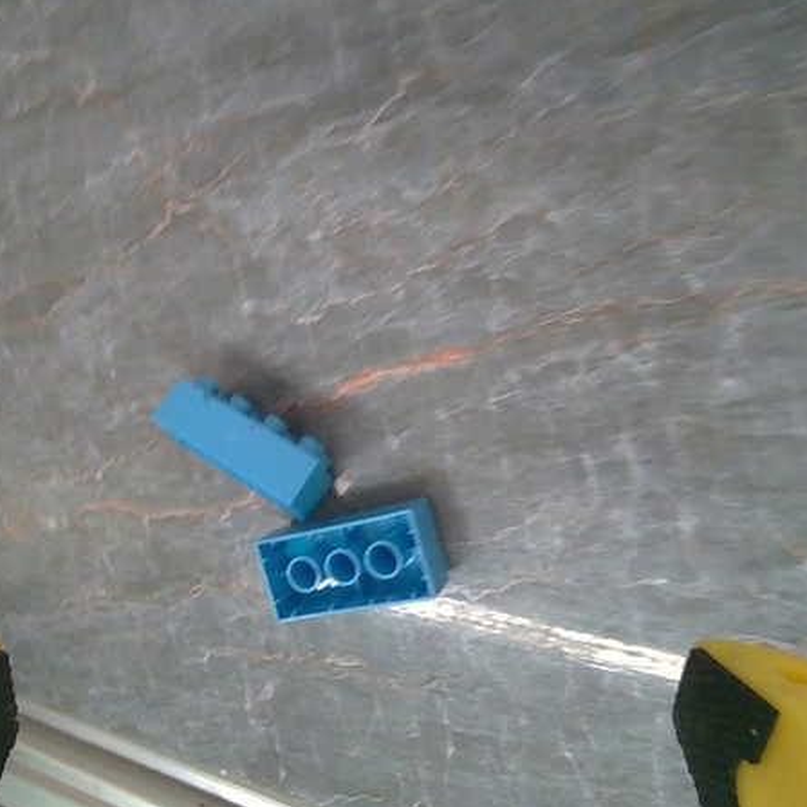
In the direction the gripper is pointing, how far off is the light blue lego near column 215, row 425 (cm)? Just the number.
15.6
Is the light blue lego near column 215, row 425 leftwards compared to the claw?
Yes.
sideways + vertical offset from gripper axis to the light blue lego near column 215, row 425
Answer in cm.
left by 4.6, down by 4.5
